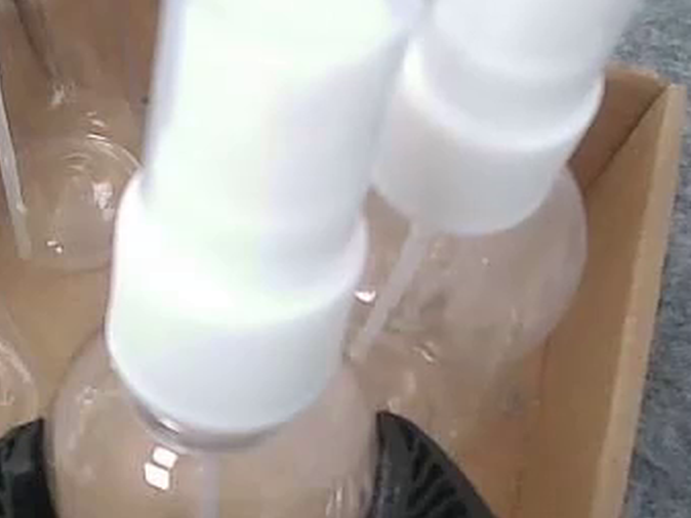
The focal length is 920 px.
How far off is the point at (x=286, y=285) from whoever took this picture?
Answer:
8.0 cm.
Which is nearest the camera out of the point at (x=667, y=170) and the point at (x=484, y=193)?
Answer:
The point at (x=484, y=193).
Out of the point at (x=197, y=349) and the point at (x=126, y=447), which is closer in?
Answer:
The point at (x=197, y=349).
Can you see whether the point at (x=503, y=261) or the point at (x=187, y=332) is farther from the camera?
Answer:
The point at (x=503, y=261).
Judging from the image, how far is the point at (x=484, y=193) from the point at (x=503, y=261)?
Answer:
2.5 cm.
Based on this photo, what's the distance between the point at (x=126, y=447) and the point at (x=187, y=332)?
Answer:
3.1 cm.
